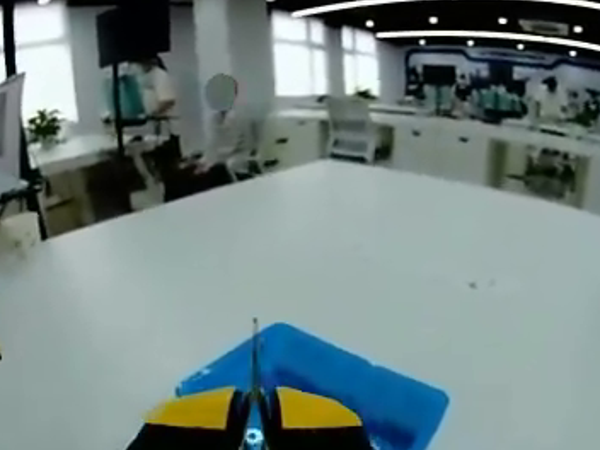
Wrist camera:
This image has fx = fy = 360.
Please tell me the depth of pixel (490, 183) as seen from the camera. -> I'd say 2.52 m.
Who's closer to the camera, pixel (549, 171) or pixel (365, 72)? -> Pixel (549, 171), I think.
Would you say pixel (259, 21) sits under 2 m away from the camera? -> No.
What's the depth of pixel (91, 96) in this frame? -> Looks like 3.71 m.
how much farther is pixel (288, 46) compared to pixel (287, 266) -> Roughly 4.70 m.
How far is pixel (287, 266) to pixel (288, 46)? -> 5.51 m
